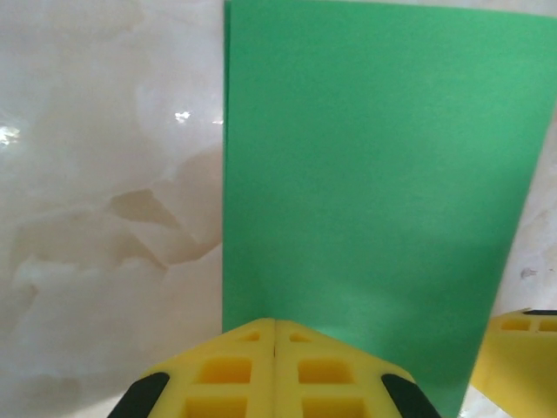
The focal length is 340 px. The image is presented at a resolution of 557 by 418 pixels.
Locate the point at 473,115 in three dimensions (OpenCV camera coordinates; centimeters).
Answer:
(6.5, -3.1, 11.0)

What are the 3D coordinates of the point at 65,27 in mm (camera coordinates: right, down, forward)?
(-39, -34, 63)

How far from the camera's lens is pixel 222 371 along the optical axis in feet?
0.24

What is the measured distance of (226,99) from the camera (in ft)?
0.26

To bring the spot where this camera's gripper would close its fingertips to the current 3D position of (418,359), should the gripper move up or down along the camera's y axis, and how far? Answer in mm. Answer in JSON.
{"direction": "down", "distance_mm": 23}

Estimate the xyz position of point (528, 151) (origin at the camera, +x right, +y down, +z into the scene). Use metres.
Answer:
(0.096, -0.023, 0.127)

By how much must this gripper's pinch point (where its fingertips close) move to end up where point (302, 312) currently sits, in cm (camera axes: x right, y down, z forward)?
(0.8, -0.4, 1.0)

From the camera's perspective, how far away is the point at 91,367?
8.3 cm

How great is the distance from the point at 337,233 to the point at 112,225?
0.06 meters

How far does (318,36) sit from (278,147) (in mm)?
28

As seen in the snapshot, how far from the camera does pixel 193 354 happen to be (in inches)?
2.80

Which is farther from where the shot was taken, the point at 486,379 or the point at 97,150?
the point at 486,379

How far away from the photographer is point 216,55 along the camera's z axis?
0.249 feet

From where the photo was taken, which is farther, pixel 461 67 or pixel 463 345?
pixel 463 345

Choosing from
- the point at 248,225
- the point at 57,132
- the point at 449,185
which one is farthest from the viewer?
the point at 449,185

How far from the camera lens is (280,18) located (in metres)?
0.08

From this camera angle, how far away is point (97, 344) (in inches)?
3.25

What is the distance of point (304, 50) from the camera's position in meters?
0.08

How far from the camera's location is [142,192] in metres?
0.08

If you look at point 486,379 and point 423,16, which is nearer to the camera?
point 423,16

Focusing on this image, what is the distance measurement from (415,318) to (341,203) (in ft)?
0.20

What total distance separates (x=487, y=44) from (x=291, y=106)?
70 millimetres

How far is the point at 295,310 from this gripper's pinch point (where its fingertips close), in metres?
0.01

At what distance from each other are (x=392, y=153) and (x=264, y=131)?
0.04m

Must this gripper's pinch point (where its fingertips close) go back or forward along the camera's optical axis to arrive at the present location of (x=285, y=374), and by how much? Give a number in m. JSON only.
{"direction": "back", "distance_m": 0.030}

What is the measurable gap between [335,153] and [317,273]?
36 mm

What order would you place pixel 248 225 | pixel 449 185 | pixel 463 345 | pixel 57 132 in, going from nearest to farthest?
1. pixel 57 132
2. pixel 248 225
3. pixel 449 185
4. pixel 463 345
